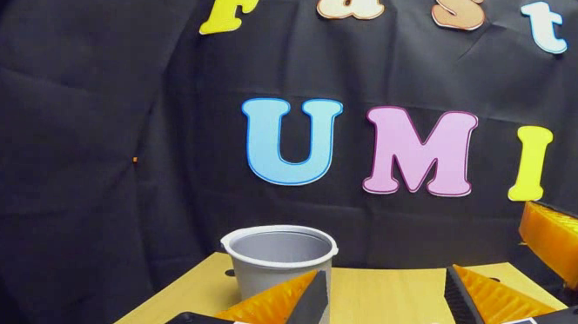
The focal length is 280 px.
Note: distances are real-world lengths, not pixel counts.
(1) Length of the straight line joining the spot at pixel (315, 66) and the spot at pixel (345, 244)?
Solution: 54.2 cm
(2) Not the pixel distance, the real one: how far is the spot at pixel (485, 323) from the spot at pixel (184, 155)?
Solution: 84.2 cm
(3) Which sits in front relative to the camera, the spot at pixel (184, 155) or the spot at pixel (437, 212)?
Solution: the spot at pixel (437, 212)
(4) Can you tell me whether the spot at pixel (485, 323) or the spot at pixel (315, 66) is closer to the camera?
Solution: the spot at pixel (485, 323)
